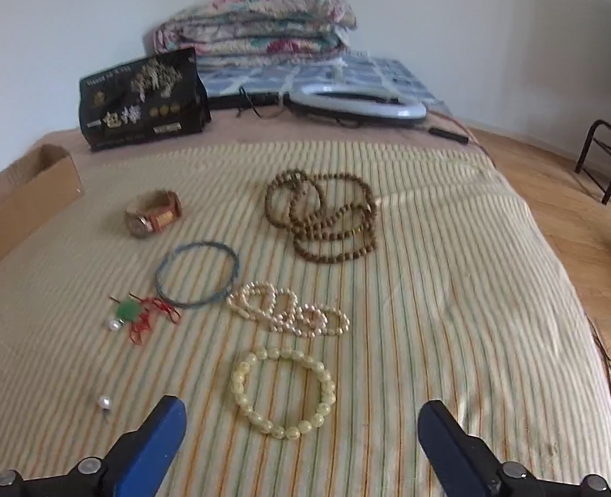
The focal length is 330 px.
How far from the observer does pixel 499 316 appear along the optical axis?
0.708 ft

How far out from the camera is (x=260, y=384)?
0.180 meters

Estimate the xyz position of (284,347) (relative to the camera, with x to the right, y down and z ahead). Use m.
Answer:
(-0.013, 0.062, 0.200)

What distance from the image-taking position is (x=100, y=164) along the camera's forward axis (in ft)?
1.480

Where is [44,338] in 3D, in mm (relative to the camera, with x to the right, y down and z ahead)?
(-214, 62, 198)

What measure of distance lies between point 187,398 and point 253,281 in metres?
0.101

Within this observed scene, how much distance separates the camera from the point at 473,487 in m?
0.057

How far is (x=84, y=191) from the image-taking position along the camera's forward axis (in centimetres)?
37.5

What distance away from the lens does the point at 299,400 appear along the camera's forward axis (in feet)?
0.564

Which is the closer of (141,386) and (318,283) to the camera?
(141,386)

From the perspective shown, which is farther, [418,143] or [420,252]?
[418,143]

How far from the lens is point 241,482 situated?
5.28 inches

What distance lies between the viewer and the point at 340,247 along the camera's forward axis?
0.885ft

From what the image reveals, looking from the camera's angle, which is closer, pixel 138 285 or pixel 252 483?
pixel 252 483

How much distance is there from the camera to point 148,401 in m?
0.167

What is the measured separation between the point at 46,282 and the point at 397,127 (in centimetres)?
52.7

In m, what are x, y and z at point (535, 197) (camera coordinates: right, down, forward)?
(0.897, -0.246, 1.058)

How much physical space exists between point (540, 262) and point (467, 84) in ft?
5.274

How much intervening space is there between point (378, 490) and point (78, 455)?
179 mm

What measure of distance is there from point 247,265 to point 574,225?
1.277 metres

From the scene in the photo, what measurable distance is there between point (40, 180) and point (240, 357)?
1.135 ft

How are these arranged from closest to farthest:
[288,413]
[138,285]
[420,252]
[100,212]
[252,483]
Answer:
[252,483] → [288,413] → [138,285] → [420,252] → [100,212]

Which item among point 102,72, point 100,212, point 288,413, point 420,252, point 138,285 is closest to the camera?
point 288,413
